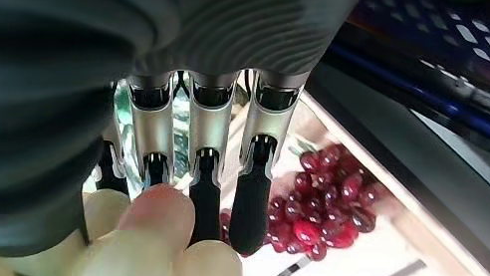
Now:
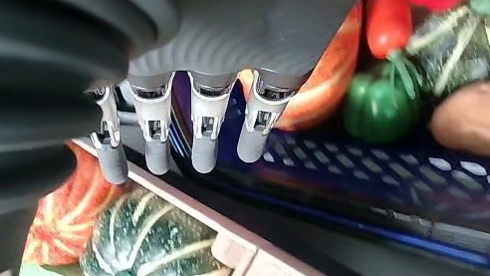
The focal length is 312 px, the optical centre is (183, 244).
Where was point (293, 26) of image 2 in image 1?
moved
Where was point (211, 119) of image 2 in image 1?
moved
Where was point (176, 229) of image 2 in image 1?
hidden
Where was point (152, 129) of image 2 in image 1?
moved
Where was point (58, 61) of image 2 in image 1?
on the gripper
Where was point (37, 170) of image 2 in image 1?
on the gripper
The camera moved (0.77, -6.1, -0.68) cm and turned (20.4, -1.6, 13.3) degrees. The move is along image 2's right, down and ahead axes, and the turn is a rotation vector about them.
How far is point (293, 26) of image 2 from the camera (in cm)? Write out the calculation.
Same point in image 1: it moved, so can't triangulate
Estimated depth ≈ 7.2 cm
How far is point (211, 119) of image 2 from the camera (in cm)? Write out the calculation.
Same point in image 1: it moved, so can't triangulate
Estimated depth ≈ 14.0 cm
